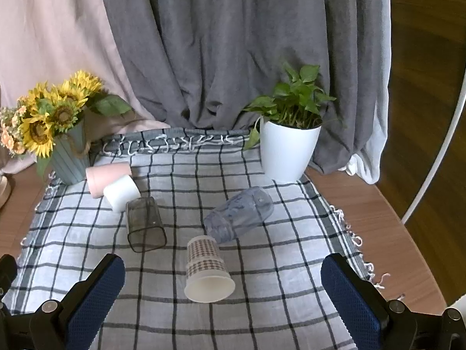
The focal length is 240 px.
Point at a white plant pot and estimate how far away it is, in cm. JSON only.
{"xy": [286, 150], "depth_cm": 49.5}
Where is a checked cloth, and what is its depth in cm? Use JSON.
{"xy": [278, 334], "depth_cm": 29.9}
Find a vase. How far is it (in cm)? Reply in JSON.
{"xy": [68, 157], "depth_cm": 49.5}
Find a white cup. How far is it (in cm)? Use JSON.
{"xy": [122, 190], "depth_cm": 46.0}
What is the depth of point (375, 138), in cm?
52.6
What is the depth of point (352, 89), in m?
0.44
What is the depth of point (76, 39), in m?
0.42
